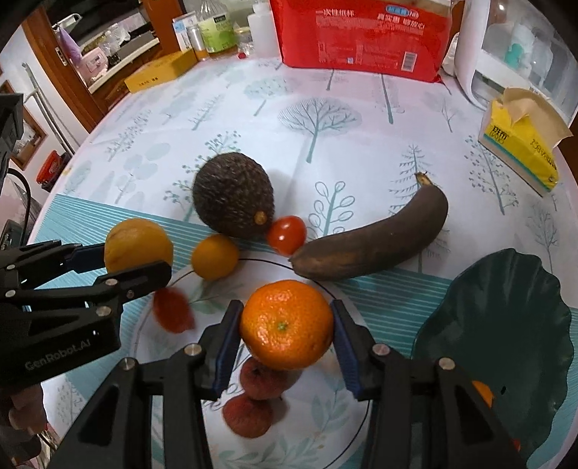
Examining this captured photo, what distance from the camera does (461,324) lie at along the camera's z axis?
0.402 feet

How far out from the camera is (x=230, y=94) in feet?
0.99

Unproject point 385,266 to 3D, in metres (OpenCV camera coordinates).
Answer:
(0.063, 0.020, 0.141)

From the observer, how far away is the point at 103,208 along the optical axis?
229 mm

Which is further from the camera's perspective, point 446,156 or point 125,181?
point 125,181

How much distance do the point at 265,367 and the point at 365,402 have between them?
0.248ft

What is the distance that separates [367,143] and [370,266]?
0.15 meters

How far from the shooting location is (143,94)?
389 millimetres

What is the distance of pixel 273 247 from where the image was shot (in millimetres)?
163

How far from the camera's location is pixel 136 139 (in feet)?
0.94

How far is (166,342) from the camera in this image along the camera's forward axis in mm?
151

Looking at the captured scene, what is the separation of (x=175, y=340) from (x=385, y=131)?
0.29m

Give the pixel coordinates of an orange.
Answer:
(286, 323)

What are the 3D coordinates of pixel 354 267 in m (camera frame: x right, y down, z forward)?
(0.041, 0.020, 0.138)

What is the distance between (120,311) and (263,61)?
472 millimetres

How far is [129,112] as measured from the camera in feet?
1.16

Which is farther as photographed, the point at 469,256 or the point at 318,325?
the point at 469,256

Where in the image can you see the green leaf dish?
(511,325)

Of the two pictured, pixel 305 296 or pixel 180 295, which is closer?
pixel 305 296
